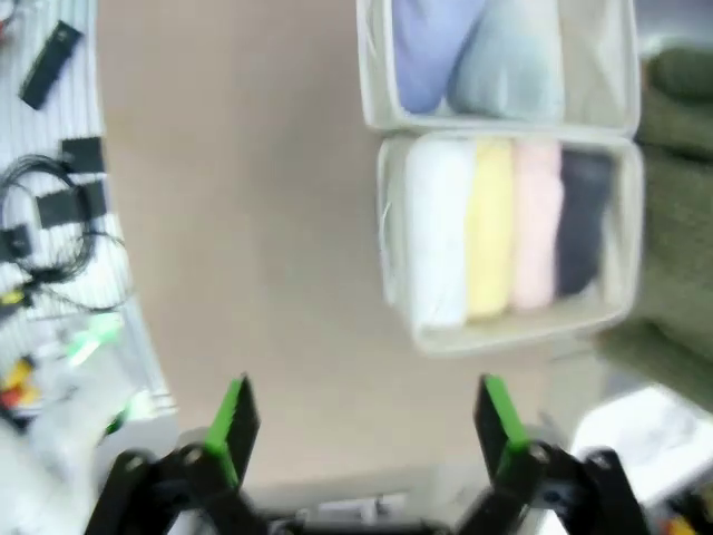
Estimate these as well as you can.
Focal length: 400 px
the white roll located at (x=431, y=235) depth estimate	14.8in.
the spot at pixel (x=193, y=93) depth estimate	15.9in.
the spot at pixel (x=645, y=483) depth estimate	34.4in.
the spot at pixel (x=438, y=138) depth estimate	13.0in.
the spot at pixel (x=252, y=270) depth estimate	19.3in.
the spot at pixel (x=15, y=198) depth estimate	20.5in.
